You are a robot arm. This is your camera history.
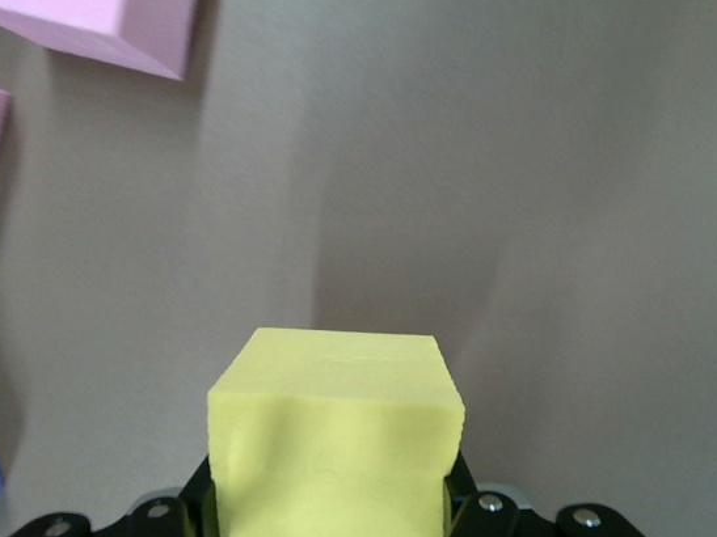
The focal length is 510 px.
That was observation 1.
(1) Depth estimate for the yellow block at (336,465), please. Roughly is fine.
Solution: ~12 centimetres
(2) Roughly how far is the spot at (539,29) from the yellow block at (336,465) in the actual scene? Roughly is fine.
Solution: ~19 centimetres
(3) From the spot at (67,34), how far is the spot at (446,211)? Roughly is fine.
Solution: ~16 centimetres
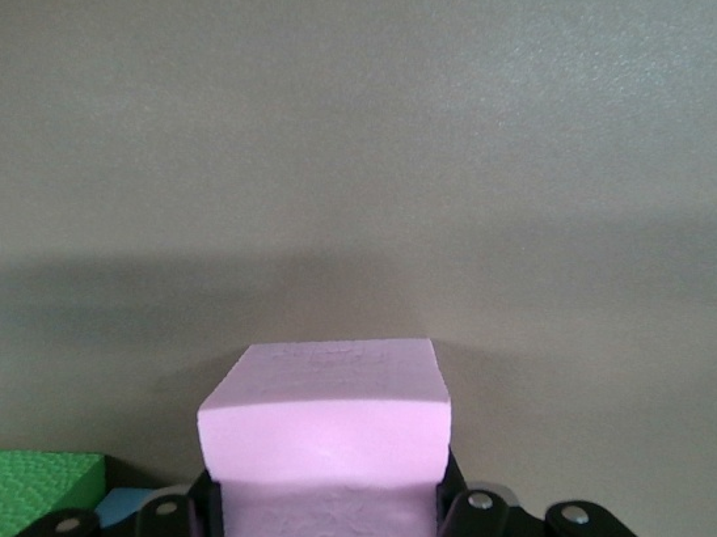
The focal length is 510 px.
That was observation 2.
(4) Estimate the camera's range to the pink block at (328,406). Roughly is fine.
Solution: ~12 centimetres
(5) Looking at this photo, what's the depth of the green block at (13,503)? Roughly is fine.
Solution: ~16 centimetres
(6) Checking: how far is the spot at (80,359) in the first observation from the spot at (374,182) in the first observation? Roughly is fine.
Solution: ~16 centimetres
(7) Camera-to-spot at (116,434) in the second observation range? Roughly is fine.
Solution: ~19 centimetres
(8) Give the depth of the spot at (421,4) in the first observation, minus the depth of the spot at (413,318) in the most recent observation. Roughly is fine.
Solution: 3 centimetres
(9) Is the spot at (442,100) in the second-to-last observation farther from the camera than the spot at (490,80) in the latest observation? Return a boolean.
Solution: true
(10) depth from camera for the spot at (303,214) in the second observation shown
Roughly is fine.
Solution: ~17 centimetres
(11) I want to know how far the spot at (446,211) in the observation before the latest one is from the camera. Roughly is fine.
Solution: ~22 centimetres
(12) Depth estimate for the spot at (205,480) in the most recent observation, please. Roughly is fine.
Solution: ~13 centimetres
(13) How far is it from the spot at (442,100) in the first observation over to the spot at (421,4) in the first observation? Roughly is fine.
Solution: ~4 centimetres
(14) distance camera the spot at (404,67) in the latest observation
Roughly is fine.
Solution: ~16 centimetres
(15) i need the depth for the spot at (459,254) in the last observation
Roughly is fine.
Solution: ~17 centimetres
